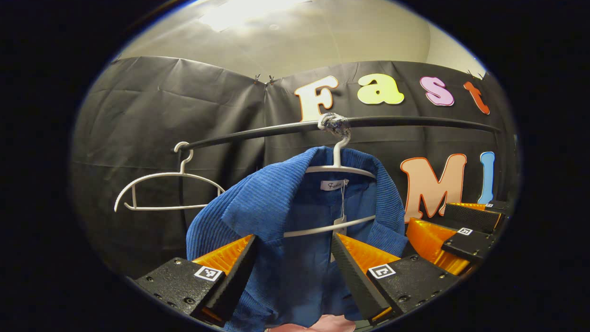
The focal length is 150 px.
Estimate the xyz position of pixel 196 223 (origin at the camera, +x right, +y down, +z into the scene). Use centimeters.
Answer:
(-9.4, 6.3, 11.3)

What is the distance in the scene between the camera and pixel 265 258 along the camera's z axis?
0.128m

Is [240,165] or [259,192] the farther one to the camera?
[240,165]

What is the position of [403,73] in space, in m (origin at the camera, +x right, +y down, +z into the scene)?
(0.555, -0.534, 0.481)

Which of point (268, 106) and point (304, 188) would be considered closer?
point (304, 188)

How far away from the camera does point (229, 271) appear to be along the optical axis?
0.067 metres

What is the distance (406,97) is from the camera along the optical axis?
0.484m

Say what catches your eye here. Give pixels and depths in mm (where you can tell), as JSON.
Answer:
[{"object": "empty white hanger", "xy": [166, 188]}, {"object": "blue ribbed jacket", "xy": [298, 216], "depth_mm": 186}, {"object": "black rail", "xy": [246, 132], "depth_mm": 247}]

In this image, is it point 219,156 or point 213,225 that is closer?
point 213,225

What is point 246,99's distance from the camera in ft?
2.627

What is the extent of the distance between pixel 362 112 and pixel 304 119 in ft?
0.988

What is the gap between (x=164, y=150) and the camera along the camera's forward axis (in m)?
0.413

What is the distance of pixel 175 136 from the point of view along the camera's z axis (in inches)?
17.91

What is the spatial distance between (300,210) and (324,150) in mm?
97

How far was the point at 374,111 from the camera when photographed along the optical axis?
0.569 metres

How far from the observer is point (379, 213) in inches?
7.29

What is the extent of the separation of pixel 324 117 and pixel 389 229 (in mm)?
213

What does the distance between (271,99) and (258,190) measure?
3.097ft
